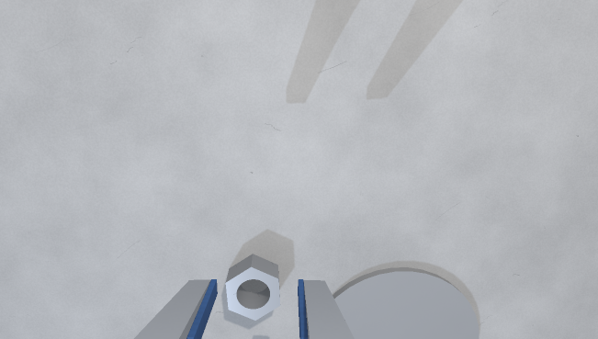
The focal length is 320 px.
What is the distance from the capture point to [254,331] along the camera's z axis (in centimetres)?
17.5

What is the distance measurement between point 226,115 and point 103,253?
0.308 ft

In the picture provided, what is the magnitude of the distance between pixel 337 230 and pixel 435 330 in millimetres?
82

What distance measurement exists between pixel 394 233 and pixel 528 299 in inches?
3.59

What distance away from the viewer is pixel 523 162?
6.57 inches

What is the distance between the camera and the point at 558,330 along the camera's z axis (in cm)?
19.3

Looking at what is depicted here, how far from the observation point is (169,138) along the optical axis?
14.8cm

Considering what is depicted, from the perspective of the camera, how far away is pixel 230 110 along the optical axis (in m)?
0.148

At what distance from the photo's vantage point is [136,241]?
158 millimetres

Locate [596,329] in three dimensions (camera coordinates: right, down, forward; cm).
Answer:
(17.5, 9.5, 19.5)

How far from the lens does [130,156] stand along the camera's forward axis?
5.85 inches

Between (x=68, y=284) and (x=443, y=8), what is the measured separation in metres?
0.226

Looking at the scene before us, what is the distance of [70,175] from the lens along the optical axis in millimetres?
148

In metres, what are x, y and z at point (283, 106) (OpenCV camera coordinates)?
(-0.008, -0.030, 0.150)

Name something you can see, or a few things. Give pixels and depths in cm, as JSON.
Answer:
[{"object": "nut", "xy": [252, 299], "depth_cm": 16.4}, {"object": "coaster", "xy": [411, 329], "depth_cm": 17.9}]
